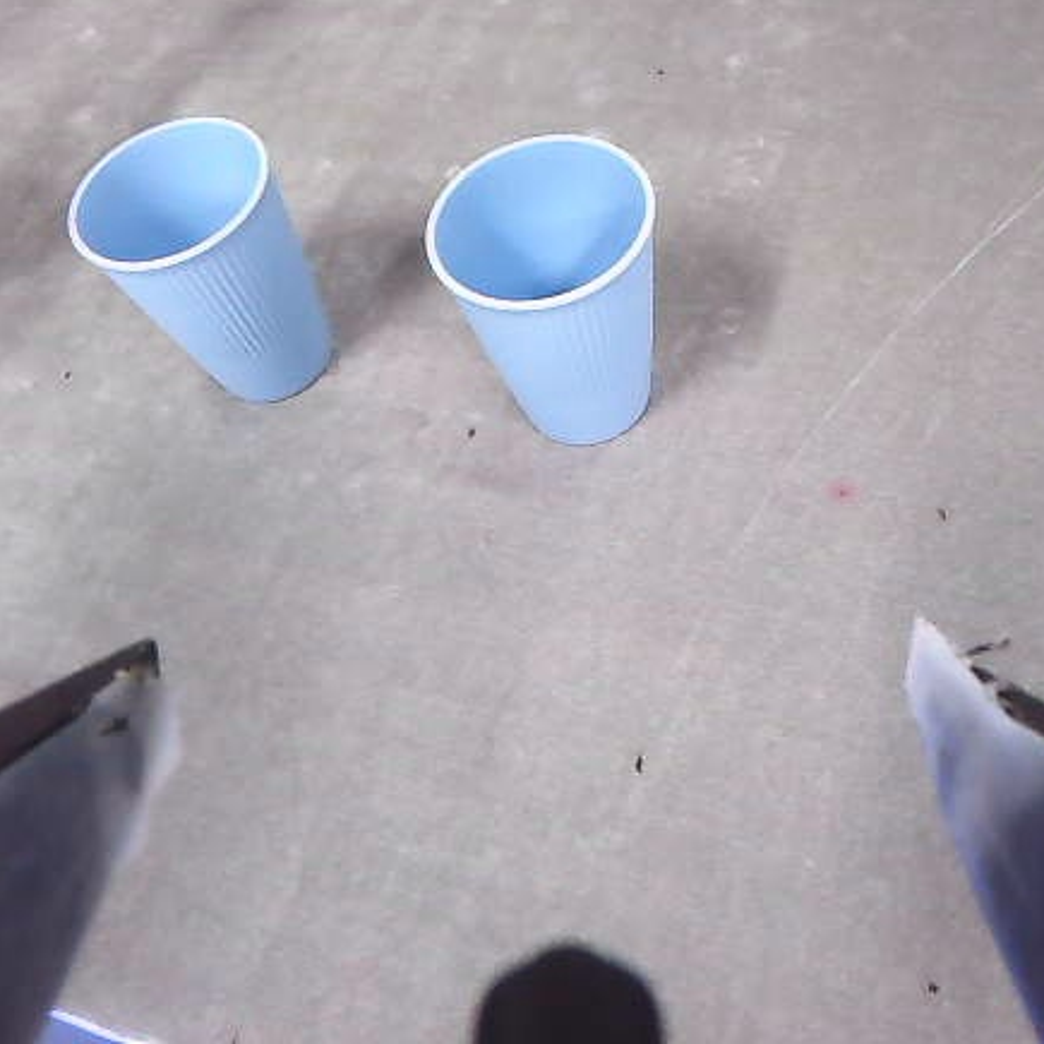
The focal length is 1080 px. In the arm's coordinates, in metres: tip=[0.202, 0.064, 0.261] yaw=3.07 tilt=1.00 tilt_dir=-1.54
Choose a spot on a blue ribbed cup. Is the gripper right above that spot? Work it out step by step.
Blue ribbed cup: at (178, 214)
Where the gripper would land: (669, 1020)
Error right in the picture ≈ -0.189 m
Error up in the picture ≈ 0.302 m
Picture right, in the arm's axes = (cos(yaw), sin(yaw)) = (cos(3.07), sin(3.07)) = (-0.997, 0.072)
Picture up, in the arm's axes = (-sin(yaw), cos(yaw)) = (-0.072, -0.997)
Move = error right × picture right + error up × picture up = -0.189 × (-0.997, 0.072) + 0.302 × (-0.072, -0.997) = (0.167, -0.315) m
Goal = tip + move = (0.202, 0.064) + (0.167, -0.315) = (0.369, -0.251) m
Length of the move = √(0.167² + (-0.315)²) = 0.357 m
Lined up (within 0.02 m)? 0.357 ≥ 0.02, so no
